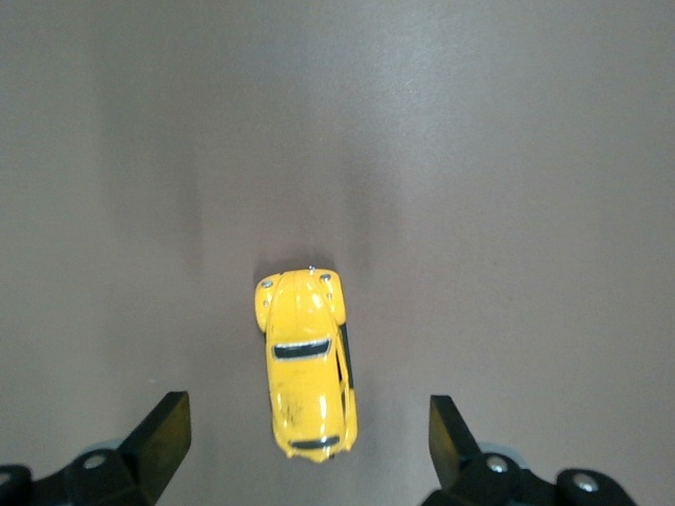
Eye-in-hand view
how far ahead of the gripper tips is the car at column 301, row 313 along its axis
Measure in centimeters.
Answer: 4.6
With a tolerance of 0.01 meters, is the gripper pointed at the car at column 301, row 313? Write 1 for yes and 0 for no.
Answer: 0
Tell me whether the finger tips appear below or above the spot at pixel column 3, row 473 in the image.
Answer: above
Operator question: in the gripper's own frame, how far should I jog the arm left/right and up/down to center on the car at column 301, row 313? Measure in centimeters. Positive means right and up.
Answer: -0.9, 2.5
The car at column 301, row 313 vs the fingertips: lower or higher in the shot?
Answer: higher
